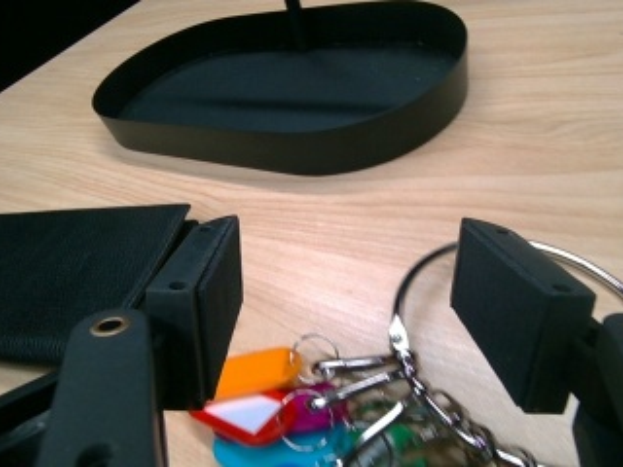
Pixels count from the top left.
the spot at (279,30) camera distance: 35.5 cm
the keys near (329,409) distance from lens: 13.3 cm
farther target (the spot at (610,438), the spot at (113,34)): The spot at (113,34)
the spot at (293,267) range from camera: 19.5 cm
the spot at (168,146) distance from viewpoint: 28.8 cm
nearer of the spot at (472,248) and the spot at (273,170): The spot at (472,248)
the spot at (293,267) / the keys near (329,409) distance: 7.5 cm
